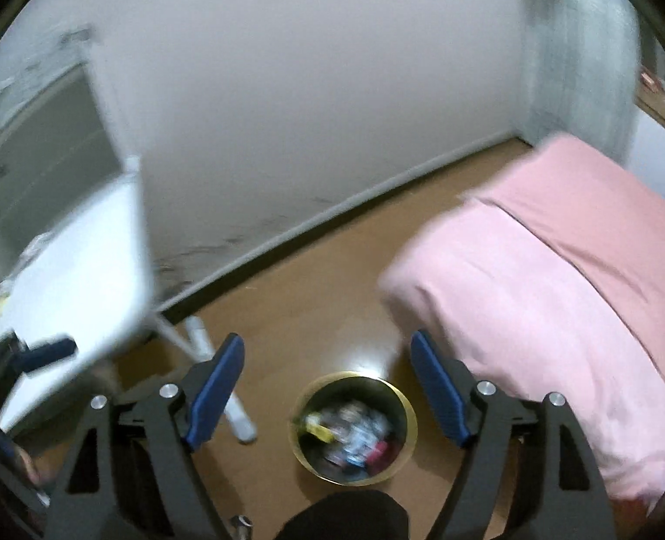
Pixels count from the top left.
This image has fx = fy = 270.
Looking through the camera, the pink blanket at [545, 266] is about four hundred thirty millimetres away.
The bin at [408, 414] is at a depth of four hundred thirty-eight millimetres.
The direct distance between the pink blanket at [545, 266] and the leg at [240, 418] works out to eight hundred forty-two millimetres.
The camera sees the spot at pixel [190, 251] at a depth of seven hundred sixty-five millimetres.
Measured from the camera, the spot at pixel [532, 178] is six hundred thirty millimetres away.
